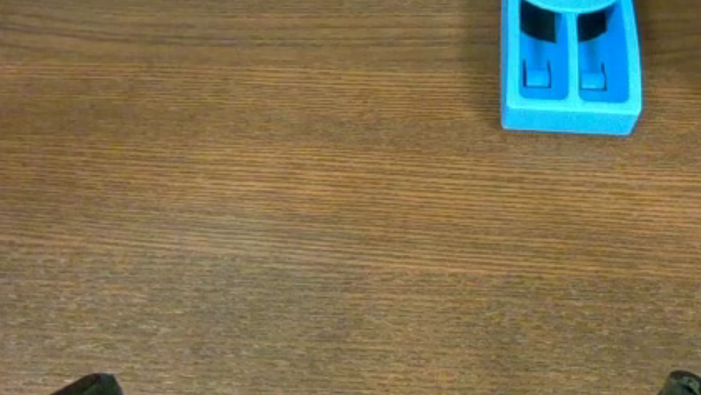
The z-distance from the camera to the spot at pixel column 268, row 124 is 24 centimeters.
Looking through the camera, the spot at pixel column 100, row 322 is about 21 centimeters away.
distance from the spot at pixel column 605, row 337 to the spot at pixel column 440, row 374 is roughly 6 centimeters
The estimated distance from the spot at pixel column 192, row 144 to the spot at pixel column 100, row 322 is 8 centimeters.
